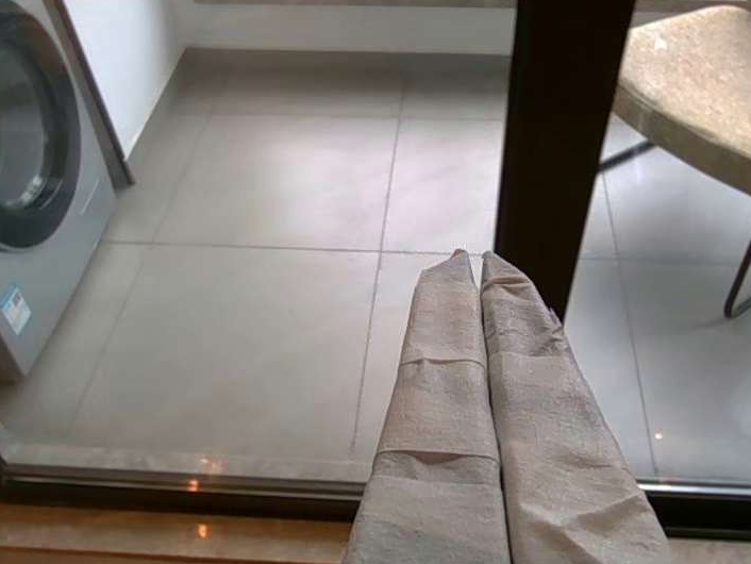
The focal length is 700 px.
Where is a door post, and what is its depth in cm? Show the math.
Location: (565, 87)
Opposite edges: (507, 102), (609, 123)
Size in pixels = √((609 − 507)² + (123 − 102)²) = 104 px
Actual size ≈ 9.3 cm
Distance from the camera = focal length × actual size ÷ size in pixels = 700 × 9.3 ÷ 104 = 62.6 cm
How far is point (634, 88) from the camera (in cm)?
140.9
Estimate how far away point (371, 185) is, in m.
1.758
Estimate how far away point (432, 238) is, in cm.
163.7
